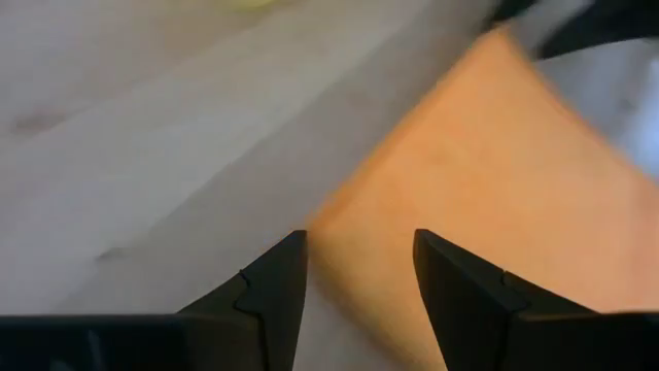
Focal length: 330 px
**Question:** Of the spot at x=471, y=262 and the spot at x=614, y=273, which has the smaller depth?
**Answer:** the spot at x=471, y=262

**Question:** Tell me if the spot at x=408, y=250 is beyond 30 cm from the camera. True or false?
**Answer:** false

**Question:** I'm checking: the spot at x=387, y=245 further than 27 cm from the camera? True or false?
**Answer:** false

**Question:** How far back from the lens is the spot at x=112, y=44?
**Answer:** 12.8 cm

**Question:** At what distance from the camera does the spot at x=300, y=94 appear?
**Answer:** 15.2 cm

**Question:** What's the depth of the spot at x=509, y=318 in this frame?
**Answer:** 5.9 cm

